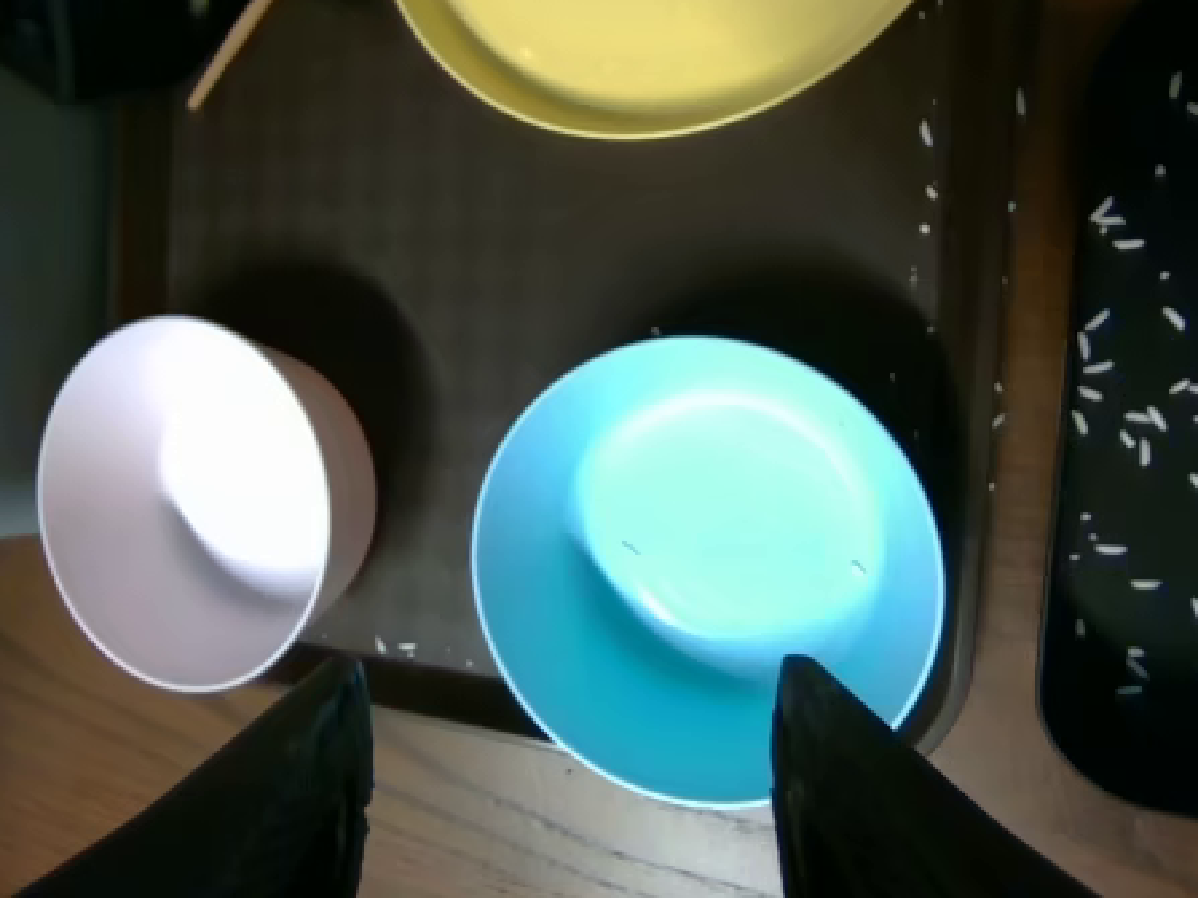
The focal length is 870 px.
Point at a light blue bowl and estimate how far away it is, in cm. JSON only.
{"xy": [708, 526], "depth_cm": 26.1}
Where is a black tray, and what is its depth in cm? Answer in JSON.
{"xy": [440, 245], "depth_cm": 29.1}
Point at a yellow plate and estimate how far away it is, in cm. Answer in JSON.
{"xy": [617, 36], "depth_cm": 26.5}
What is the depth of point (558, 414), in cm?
24.3
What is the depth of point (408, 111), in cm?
29.2
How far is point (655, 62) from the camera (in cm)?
26.1
